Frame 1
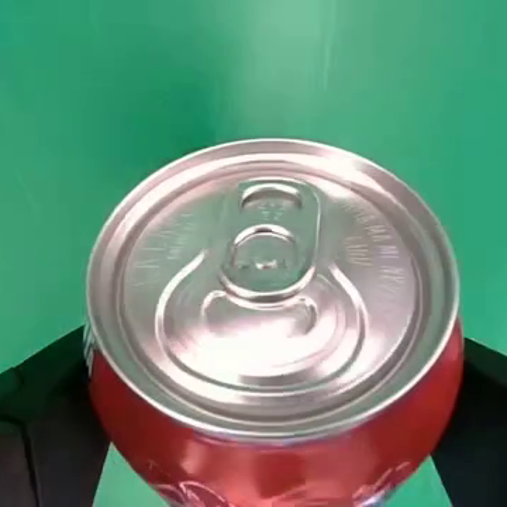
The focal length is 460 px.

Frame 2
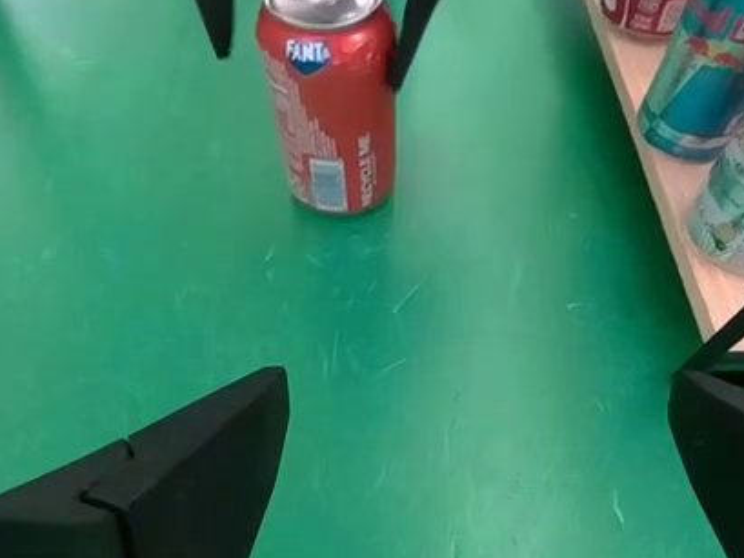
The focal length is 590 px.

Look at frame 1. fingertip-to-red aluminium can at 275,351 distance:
3.9 cm.
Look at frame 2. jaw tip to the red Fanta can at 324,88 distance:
20.1 cm.
